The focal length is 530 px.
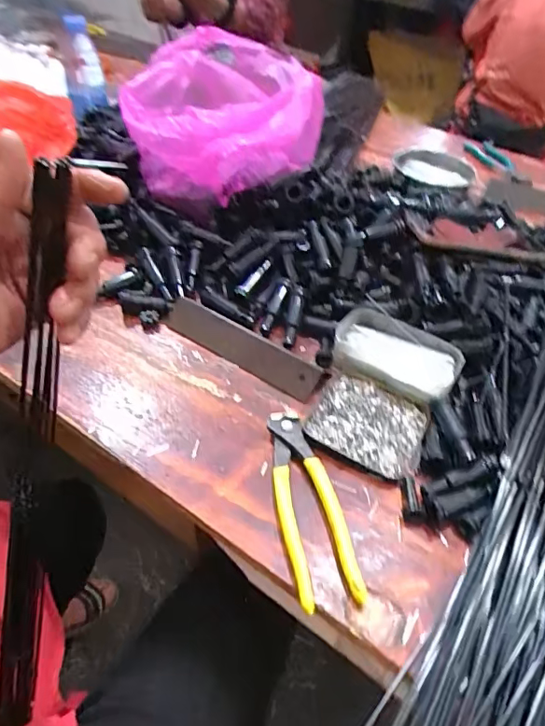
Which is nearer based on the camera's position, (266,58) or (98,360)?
(98,360)

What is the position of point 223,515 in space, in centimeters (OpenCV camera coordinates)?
(-3.8, 11.9, 41.4)

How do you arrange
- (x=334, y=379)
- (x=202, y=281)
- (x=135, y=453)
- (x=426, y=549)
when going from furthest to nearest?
(x=202, y=281) → (x=334, y=379) → (x=135, y=453) → (x=426, y=549)

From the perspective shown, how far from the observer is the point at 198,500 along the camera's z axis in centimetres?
42.1

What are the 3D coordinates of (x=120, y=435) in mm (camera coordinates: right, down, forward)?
(-133, 63, 463)

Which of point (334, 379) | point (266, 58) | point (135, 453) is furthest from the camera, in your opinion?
point (266, 58)

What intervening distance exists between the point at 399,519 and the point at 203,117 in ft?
1.50

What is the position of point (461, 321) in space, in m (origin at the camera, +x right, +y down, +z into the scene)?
(0.188, -0.041, 0.526)

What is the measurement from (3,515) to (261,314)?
14.46 inches

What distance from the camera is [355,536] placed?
1.351ft

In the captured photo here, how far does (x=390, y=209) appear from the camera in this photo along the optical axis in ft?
2.08

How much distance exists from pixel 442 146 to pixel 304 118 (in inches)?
19.44

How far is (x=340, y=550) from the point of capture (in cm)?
39.7

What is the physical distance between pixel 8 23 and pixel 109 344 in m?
1.02

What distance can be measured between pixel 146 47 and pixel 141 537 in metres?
1.09

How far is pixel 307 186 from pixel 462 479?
384 mm

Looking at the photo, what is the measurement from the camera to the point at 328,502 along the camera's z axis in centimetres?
42.4

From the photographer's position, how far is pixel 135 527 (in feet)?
3.77

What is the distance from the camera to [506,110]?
65.71 inches

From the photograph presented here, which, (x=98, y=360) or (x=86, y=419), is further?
(x=98, y=360)

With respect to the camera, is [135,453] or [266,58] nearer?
[135,453]

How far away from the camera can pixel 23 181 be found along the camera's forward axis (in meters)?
0.27

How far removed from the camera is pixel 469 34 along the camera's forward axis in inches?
70.12
